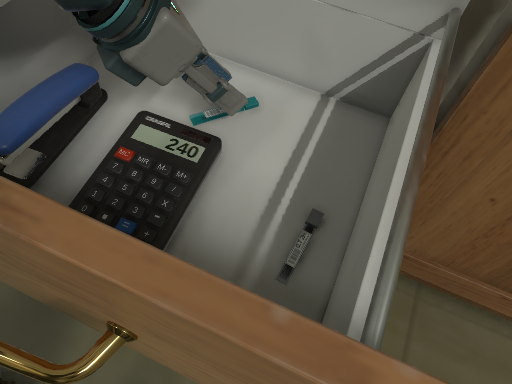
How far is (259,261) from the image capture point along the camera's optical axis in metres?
0.350

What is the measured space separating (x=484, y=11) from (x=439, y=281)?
0.418 metres

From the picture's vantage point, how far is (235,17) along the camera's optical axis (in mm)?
442

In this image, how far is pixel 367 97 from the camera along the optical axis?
45.2cm

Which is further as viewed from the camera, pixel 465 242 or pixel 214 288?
pixel 465 242

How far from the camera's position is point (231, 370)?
17.4cm

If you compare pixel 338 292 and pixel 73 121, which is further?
pixel 73 121

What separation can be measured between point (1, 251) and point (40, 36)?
30.2 cm

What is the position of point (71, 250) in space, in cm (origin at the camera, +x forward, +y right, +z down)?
(13.3, -6.5, 2.1)

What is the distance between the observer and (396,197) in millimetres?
264

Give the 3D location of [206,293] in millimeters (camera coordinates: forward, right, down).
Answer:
(129, -17, 35)

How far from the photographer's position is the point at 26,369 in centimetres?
21.1

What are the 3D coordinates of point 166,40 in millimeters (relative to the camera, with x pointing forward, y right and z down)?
(292, -69, -117)

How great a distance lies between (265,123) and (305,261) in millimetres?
173

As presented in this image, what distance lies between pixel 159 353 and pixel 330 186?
0.772ft

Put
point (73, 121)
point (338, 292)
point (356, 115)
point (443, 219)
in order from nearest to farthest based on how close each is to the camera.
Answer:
point (338, 292)
point (73, 121)
point (356, 115)
point (443, 219)

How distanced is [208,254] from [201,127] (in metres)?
0.155

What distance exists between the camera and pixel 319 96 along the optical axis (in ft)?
1.554

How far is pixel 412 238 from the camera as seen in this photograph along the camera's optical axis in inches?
22.66

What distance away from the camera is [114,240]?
0.136 metres

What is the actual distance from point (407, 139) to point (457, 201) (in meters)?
0.234

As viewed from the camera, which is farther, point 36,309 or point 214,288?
point 36,309

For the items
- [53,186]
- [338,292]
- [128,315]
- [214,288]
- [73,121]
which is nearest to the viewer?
[214,288]
